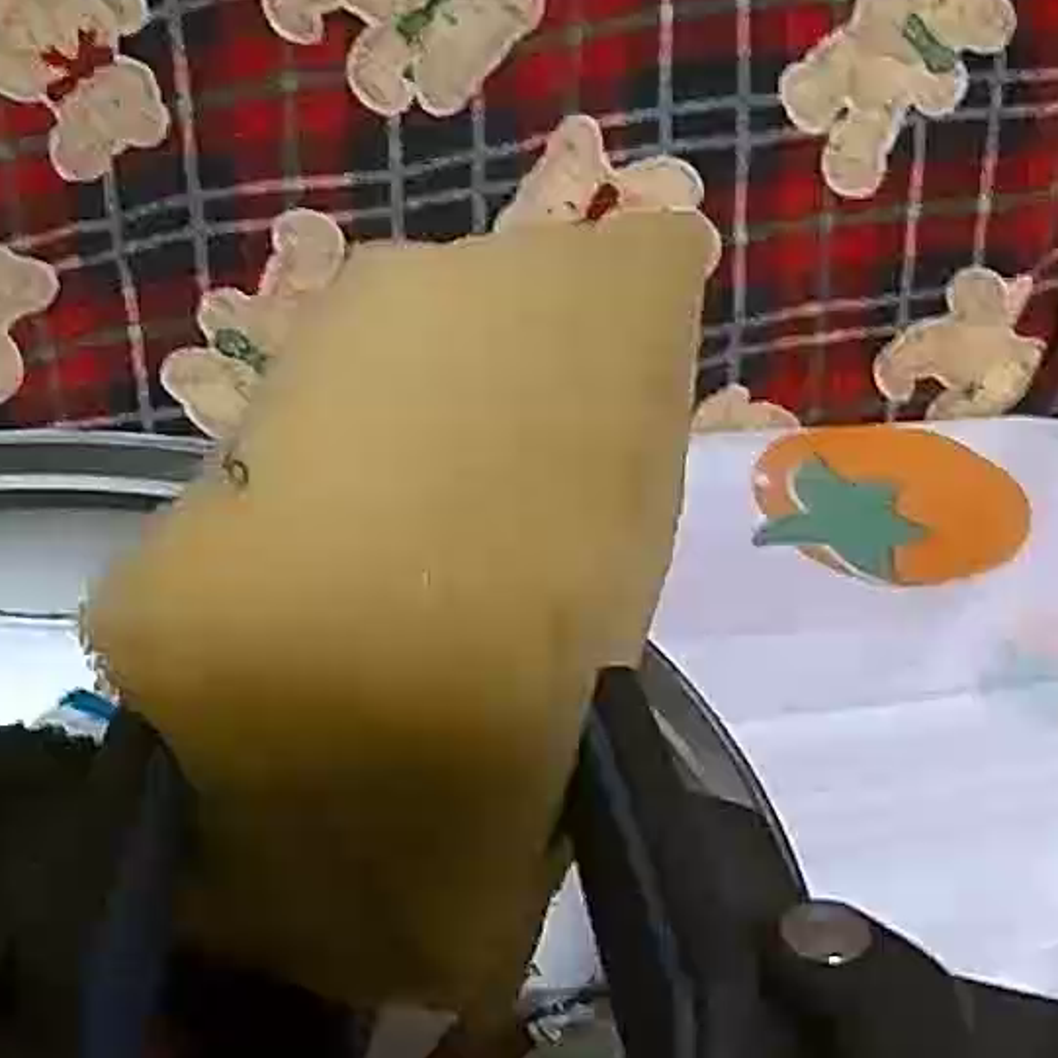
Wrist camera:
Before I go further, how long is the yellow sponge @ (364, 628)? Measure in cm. 8.2 cm.
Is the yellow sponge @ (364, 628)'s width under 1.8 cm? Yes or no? no
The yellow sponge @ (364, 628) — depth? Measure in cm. That's 9.6 cm.
